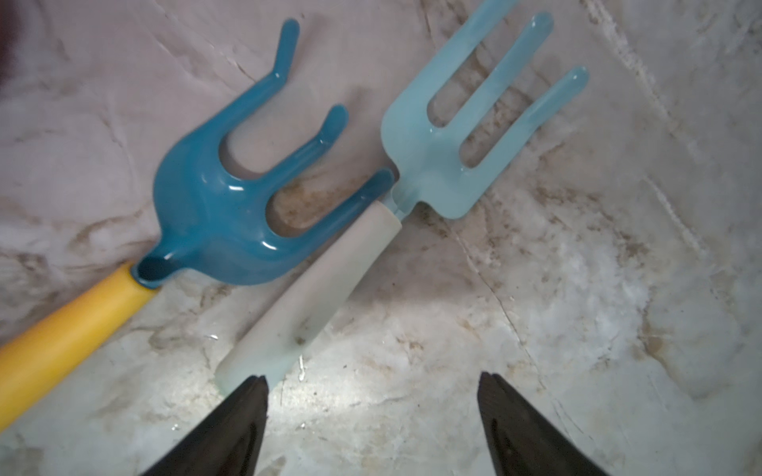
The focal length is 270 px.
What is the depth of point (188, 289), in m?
0.128
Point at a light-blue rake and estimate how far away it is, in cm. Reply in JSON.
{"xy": [429, 165], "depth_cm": 12.9}
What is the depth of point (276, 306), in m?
0.117
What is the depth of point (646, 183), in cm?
16.1
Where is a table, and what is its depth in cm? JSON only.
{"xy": [578, 329], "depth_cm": 16.1}
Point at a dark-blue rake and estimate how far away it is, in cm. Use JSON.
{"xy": [214, 214], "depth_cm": 11.9}
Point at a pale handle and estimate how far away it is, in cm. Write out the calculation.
Pixel: (314, 296)
Edges: (293, 283), (332, 318)
Size in the image = √((332 - 293)² + (318 - 283)²) = 52 px
Physical size ≈ 2.3 cm
Distance from the camera = focal length · physical size / size in the image = 270 · 2.3 / 52 = 11.9 cm
